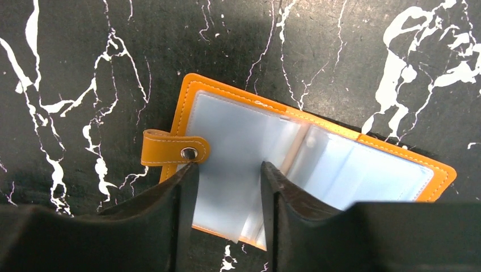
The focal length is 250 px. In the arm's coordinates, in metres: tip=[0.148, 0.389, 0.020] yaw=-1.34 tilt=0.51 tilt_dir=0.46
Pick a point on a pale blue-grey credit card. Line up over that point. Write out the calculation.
Pale blue-grey credit card: pixel (227, 141)
Going straight down, the gripper lands at: (228, 165)
Error right in the picture ≈ -0.001 m
Error up in the picture ≈ 0.016 m
Picture right, in the arm's axes = (cos(yaw), sin(yaw)) = (cos(-1.34), sin(-1.34)) = (0.229, -0.973)
Picture up, in the arm's axes = (-sin(yaw), cos(yaw)) = (0.973, 0.229)
Move = error right × picture right + error up × picture up = -0.001 × (0.229, -0.973) + 0.016 × (0.973, 0.229) = (0.015, 0.005) m
Goal = tip + move = (0.148, 0.389) + (0.015, 0.005) = (0.163, 0.394) m
Distance to move = √(0.015² + 0.005²) = 0.016 m
Lined up before the move (within 0.02 m)? 0.016 < 0.02, so yes
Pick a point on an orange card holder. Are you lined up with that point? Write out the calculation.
Orange card holder: pixel (317, 133)
Going straight down, the gripper lands at: (228, 165)
Error right in the picture ≈ 0.051 m
Error up in the picture ≈ 0.023 m
Picture right, in the arm's axes = (cos(yaw), sin(yaw)) = (cos(-1.34), sin(-1.34)) = (0.229, -0.973)
Picture up, in the arm's axes = (-sin(yaw), cos(yaw)) = (0.973, 0.229)
Move = error right × picture right + error up × picture up = 0.051 × (0.229, -0.973) + 0.023 × (0.973, 0.229) = (0.034, -0.044) m
Goal = tip + move = (0.148, 0.389) + (0.034, -0.044) = (0.182, 0.345) m
Distance to move = √(0.034² + (-0.044)²) = 0.056 m
Lined up (within 0.02 m)? 0.056 ≥ 0.02, so no
